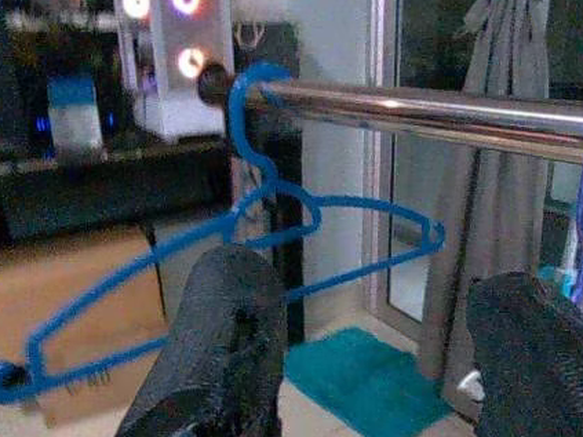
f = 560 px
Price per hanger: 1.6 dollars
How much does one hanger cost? One hanger costs 1.6 dollars.
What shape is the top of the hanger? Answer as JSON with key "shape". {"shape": "hook"}
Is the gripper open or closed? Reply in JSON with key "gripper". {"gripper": "open"}
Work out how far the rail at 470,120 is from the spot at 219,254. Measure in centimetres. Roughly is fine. 18 cm
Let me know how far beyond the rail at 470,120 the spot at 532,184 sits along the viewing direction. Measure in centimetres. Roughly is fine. 75 cm
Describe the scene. A blue clothes hanger hangs from a shiny metal rail, with two dark gripper fingers in front. Behind it are a cardboard box, a teal mat on a pale floor and a grey curtain by a glass door. Some round lights glow at the upper left.
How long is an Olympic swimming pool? An Olympic swimming pool is 50 metres long.
